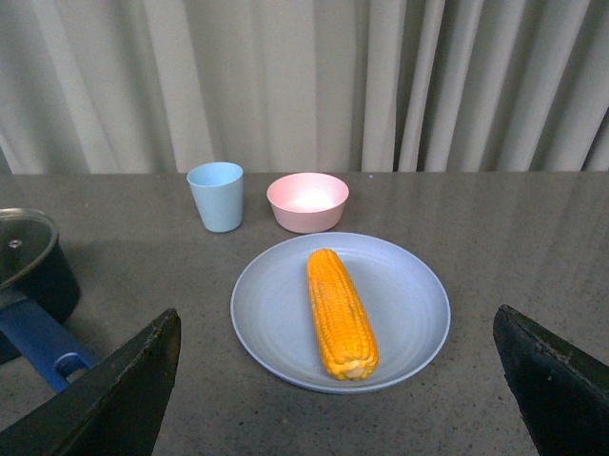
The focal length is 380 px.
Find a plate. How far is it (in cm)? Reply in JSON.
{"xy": [402, 294], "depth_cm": 42.0}
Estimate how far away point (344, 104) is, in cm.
65.9
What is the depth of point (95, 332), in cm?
39.2
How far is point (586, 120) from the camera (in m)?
0.636
